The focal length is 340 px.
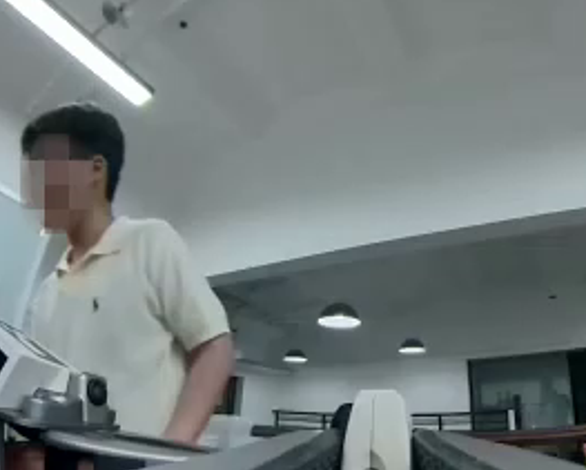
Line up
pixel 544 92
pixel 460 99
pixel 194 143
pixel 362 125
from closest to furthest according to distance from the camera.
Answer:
pixel 544 92 < pixel 460 99 < pixel 362 125 < pixel 194 143

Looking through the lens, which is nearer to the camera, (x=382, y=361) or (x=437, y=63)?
(x=437, y=63)

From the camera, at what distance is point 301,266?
2.785 m

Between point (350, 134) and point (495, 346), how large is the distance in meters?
5.816

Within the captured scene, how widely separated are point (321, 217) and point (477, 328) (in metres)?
5.642

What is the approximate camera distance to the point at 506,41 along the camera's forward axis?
2418 millimetres

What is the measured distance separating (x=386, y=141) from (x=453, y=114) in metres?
0.590

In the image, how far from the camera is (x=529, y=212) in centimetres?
176.4

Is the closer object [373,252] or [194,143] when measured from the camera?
[373,252]

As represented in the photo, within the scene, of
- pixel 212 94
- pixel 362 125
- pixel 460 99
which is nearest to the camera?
pixel 460 99

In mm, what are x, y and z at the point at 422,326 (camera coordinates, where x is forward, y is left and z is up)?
(7055, -2881, -2079)

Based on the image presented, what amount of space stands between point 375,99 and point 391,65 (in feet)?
1.200

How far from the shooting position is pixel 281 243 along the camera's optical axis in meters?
2.862

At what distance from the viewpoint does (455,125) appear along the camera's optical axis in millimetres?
2381

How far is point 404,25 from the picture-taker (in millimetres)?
2595

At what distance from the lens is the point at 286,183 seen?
3164 millimetres

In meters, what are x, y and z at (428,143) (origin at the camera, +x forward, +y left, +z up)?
(2.443, -1.028, 0.731)

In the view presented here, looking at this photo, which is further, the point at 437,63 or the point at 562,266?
the point at 562,266

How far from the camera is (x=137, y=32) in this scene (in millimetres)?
2986

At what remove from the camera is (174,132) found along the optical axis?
404.6 cm

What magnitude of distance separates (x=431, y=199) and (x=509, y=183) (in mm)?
550

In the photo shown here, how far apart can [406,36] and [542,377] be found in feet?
24.304

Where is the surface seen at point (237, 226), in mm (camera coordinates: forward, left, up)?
(3331, 539, 87)
